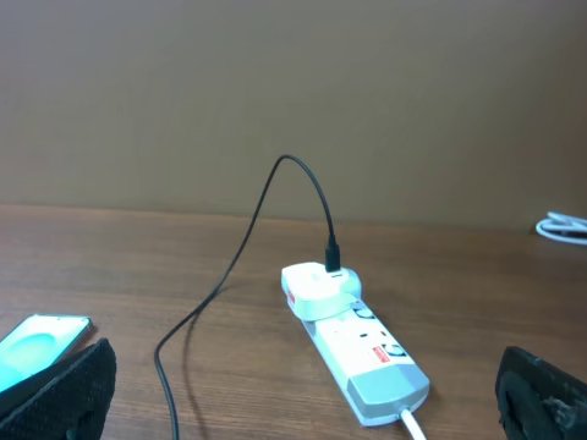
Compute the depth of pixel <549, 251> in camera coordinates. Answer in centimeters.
55.8 centimeters
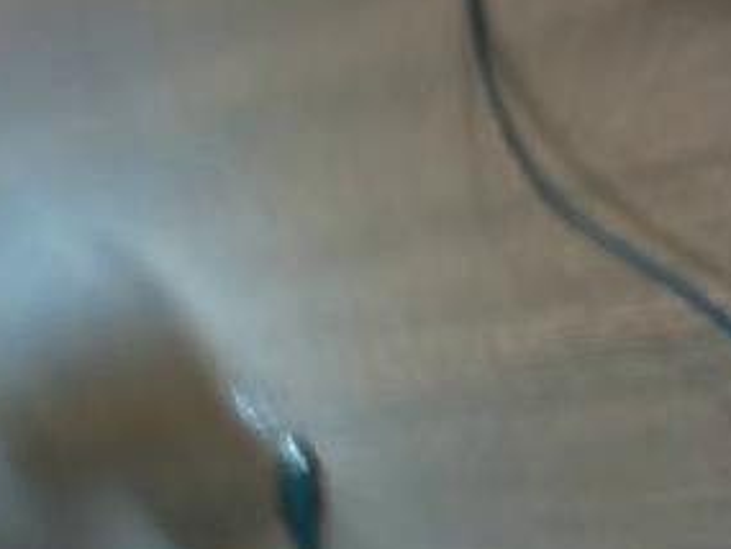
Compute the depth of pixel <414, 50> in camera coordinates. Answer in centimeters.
32.0 centimeters
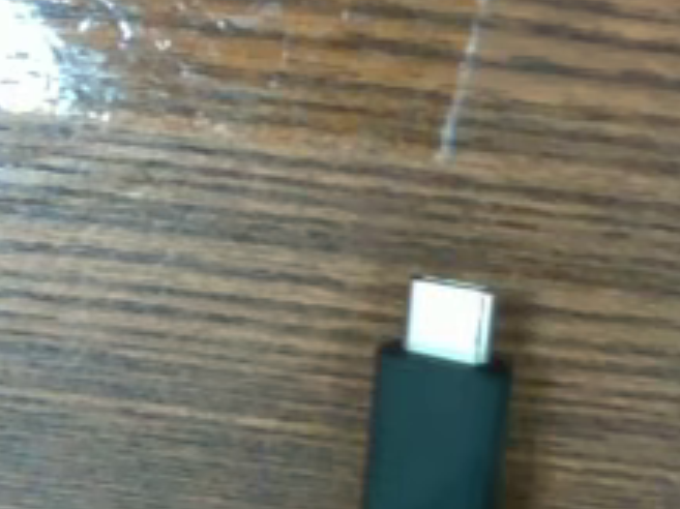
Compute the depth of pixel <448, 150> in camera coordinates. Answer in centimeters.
8.7 centimeters
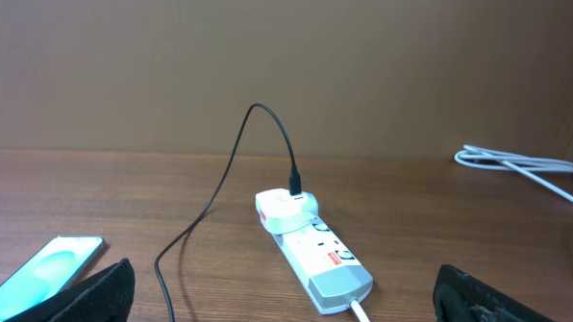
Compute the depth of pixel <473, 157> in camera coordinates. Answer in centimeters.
60.9 centimeters
